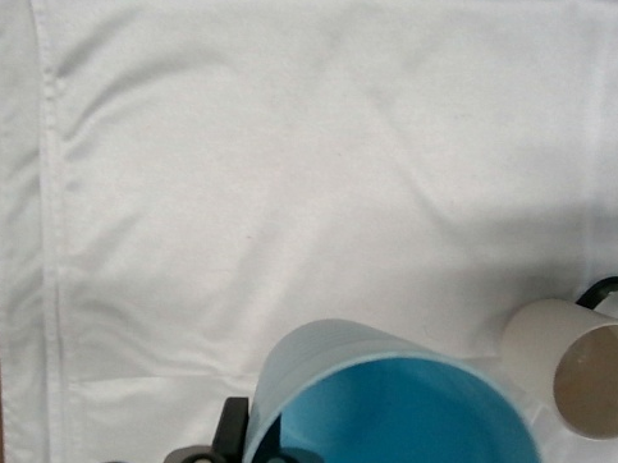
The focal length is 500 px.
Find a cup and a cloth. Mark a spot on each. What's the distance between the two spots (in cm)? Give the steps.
Cup: at (599, 368), depth: about 40.6 cm
Cloth: at (251, 140), depth: about 40.7 cm
Difference in the image plane: about 34.3 cm
Depth difference = 40.7 - 40.6 = 0.1 cm
Distance = sqrt(difference in the image plane^2 + depth difference^2) = sqrt(34.3^2 + 0.1^2) = 34.3 cm
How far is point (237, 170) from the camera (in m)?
0.410
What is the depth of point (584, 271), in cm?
43.8
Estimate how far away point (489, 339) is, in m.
0.443
